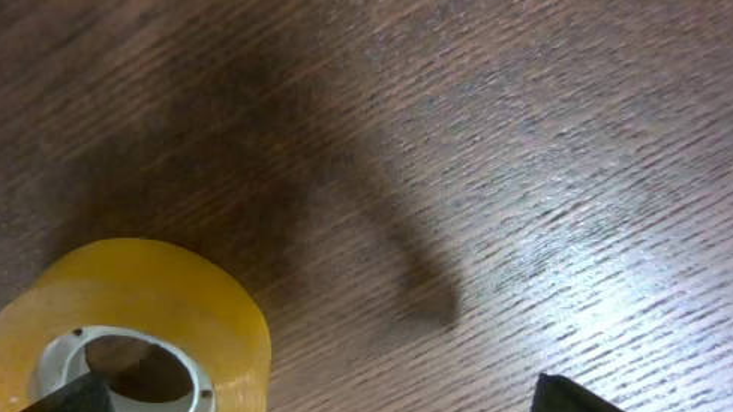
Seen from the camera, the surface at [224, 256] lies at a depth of 103 millimetres.
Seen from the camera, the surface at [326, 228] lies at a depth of 104 millimetres.
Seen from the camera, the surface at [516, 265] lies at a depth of 113 millimetres.
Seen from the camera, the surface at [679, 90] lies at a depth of 105 millimetres.
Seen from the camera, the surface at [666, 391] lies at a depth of 129 millimetres.
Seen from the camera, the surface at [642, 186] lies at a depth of 111 millimetres.
